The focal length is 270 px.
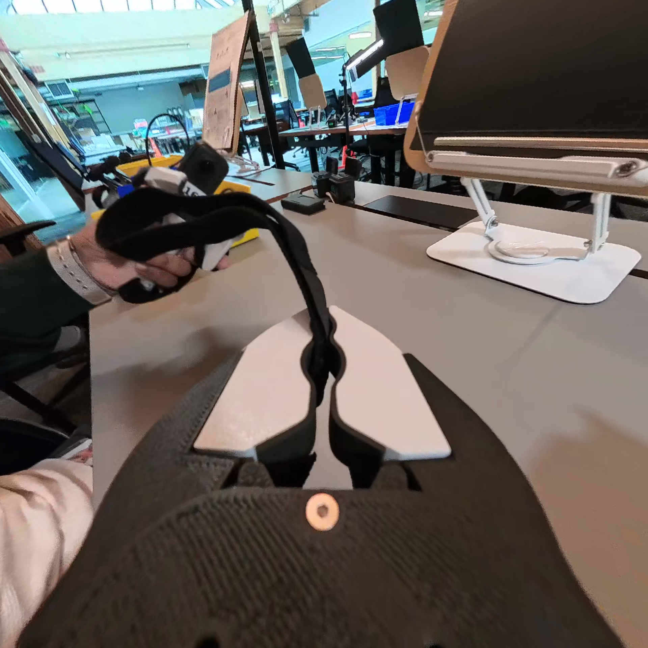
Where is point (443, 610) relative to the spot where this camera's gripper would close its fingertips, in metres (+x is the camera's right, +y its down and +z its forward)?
(0.018, 0.049, -0.106)

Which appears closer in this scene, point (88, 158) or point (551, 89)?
point (551, 89)

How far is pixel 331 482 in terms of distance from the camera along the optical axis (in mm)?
202

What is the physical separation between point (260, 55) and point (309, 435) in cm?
181.5

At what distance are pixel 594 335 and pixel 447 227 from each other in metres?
0.312

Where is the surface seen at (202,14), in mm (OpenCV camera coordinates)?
(-2085, -5311, 4658)

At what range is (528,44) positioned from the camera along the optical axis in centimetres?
26.0

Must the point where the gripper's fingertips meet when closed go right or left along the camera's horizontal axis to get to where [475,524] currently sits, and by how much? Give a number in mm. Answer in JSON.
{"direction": "right", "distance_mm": 28}

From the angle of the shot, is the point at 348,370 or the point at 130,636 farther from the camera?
the point at 348,370

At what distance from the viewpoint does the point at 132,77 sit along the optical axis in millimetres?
4792

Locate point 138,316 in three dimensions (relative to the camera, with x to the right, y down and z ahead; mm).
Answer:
(-289, -12, 424)

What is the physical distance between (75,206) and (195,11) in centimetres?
394.9

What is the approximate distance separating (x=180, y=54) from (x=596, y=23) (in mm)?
6991

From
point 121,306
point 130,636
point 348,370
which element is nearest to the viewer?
point 130,636

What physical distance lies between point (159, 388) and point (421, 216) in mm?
556

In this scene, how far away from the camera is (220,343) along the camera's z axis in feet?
1.132

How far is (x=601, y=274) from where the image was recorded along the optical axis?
333 mm

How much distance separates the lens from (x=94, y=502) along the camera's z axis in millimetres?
217

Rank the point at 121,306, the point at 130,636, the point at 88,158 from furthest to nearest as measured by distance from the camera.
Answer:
the point at 88,158, the point at 121,306, the point at 130,636

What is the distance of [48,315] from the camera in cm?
28.3

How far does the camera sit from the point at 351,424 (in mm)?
71

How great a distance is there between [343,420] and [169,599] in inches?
1.79

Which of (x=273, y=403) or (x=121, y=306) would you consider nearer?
(x=273, y=403)

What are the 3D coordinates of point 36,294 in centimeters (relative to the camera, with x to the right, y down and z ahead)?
(-28.7, -2.9, 27.1)

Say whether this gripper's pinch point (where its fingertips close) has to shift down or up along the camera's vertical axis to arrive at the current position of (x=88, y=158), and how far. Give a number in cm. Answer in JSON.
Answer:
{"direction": "up", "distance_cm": 252.9}

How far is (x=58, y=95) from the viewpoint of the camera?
14.928ft

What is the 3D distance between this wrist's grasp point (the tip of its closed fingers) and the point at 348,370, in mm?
61
